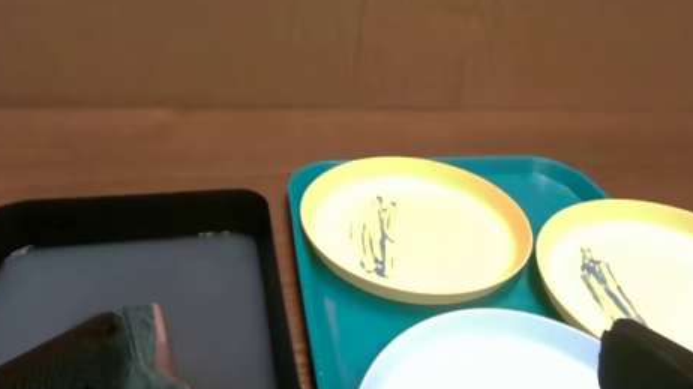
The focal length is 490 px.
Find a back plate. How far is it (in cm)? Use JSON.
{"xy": [408, 227], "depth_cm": 41.2}
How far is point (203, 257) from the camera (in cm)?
35.2
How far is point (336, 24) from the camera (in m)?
0.590
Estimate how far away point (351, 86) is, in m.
0.633
